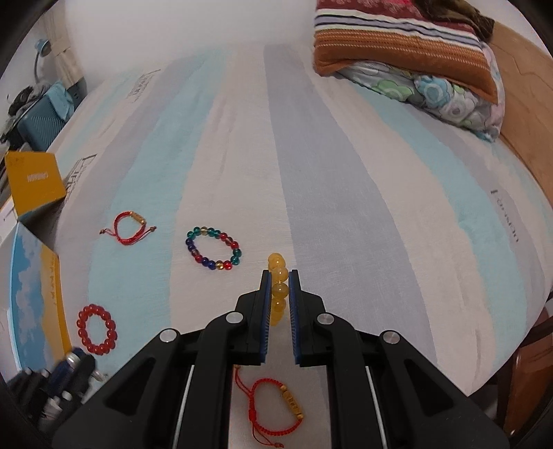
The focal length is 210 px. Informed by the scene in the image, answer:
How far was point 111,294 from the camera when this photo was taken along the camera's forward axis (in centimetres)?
19.9

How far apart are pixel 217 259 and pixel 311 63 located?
79.9 cm

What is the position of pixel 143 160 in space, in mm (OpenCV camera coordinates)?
(-276, -127, 343)

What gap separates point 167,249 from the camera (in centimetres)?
23.8

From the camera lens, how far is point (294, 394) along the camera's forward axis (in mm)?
160

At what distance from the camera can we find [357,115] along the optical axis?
44.8 cm

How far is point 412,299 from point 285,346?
15.9 centimetres

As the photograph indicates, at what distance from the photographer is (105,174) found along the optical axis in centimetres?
32.5

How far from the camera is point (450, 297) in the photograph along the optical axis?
20.7 centimetres

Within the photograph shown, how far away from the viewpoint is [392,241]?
0.828 feet

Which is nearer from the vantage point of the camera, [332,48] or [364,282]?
[364,282]

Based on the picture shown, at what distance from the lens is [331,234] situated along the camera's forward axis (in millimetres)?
257

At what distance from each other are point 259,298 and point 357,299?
162 mm

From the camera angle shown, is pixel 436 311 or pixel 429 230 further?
pixel 429 230

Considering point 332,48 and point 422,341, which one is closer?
point 422,341

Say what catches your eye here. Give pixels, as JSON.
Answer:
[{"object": "yellow bead bracelet", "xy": [278, 287]}]

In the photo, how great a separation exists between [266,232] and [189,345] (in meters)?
0.195

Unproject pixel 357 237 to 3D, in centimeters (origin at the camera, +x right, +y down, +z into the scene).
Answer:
(9.5, 1.7, 25.5)
